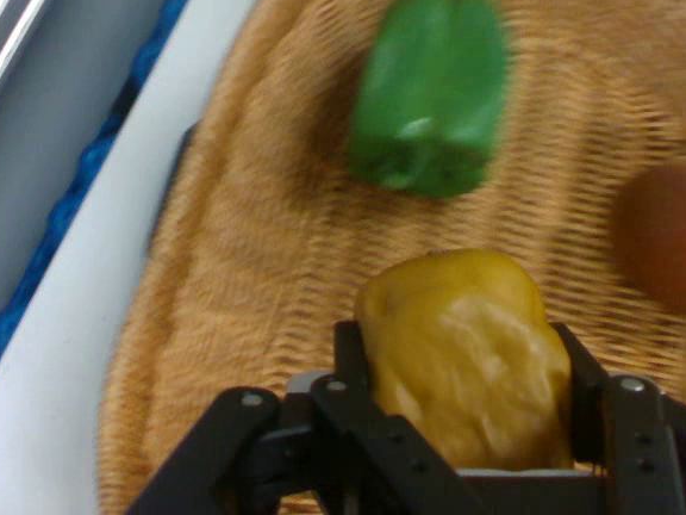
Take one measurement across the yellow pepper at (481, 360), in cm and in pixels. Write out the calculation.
Actual size ≈ 4.2 cm
Endpoints: (371, 366), (568, 356)
Size in the image = sqrt((568 - 371)^2 + (366 - 356)^2) = 197 px
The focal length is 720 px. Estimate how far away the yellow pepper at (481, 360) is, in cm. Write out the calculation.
Distance from the camera = focal length * actual size / size in the image = 720 * 4.2 / 197 = 15.4 cm
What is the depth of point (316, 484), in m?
0.133
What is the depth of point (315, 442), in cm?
12.9
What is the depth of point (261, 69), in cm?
31.1
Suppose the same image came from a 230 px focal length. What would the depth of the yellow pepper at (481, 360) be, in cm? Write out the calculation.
Distance from the camera = focal length * actual size / size in the image = 230 * 4.2 / 197 = 4.9 cm
